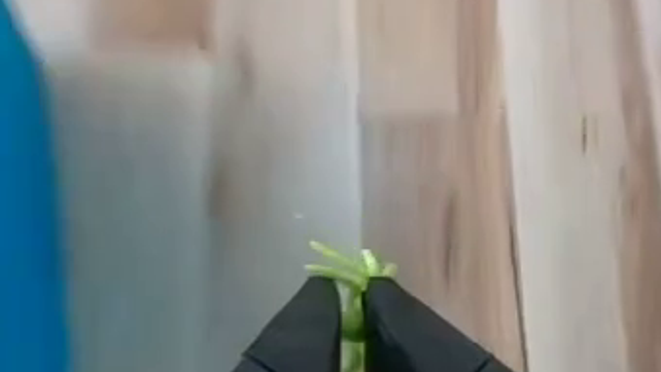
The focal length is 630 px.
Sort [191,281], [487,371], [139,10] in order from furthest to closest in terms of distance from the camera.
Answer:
[139,10] → [191,281] → [487,371]

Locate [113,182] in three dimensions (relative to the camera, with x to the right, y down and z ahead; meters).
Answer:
(-0.062, -0.001, 0.177)

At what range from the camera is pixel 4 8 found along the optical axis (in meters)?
0.17

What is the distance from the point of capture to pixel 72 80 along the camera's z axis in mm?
184

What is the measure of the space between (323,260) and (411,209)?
0.095ft

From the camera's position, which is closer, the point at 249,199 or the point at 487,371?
the point at 487,371

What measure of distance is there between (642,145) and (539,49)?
0.04 meters

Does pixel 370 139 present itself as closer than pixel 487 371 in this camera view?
No

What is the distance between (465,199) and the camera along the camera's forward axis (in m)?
0.18

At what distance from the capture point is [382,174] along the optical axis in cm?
18.3

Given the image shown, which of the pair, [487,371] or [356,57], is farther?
[356,57]

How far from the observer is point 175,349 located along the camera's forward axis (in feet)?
0.54

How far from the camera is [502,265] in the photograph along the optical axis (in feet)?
0.58

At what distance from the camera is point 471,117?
0.19 metres

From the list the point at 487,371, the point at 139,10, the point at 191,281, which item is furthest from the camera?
the point at 139,10

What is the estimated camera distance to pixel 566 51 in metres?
0.20

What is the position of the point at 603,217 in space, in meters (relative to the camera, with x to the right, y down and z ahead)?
(0.078, 0.009, 0.184)

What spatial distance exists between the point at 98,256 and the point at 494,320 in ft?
0.36

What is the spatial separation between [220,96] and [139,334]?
72 mm

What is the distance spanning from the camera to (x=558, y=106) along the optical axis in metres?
0.19

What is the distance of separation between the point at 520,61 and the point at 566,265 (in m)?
0.06

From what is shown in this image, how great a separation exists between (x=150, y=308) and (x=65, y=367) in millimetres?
26

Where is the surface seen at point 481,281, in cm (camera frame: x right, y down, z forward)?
(4.2, 2.7, 17.7)
